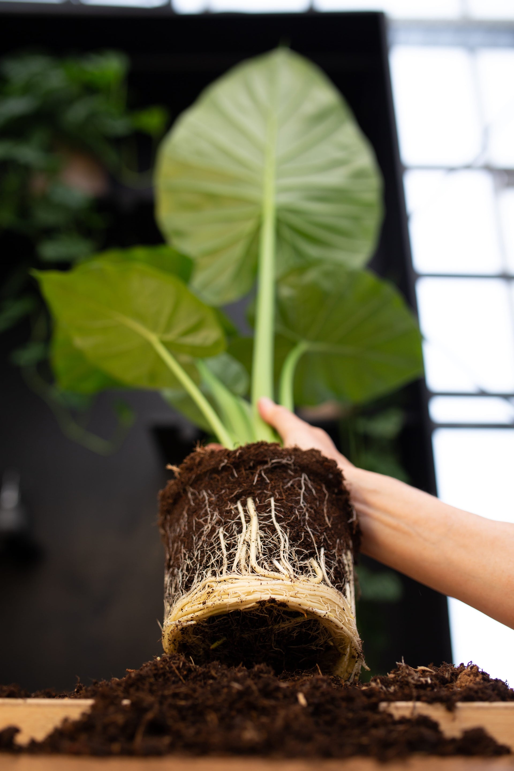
Which is the more faraway one, the cylindrical soil root mass or the green petiole at <265, 289>? -> the green petiole
I'm trying to tell which is farther from the camera, the surface at <265, 516> or the large green leaf at <264, 157>. -> the large green leaf at <264, 157>
How much distance separates the camera from the surface at <10, 379>? -> about 101.4 centimeters
Of the two, the surface at <462, 479> and the surface at <138, 292>, which is closest to the camera? -> the surface at <138, 292>
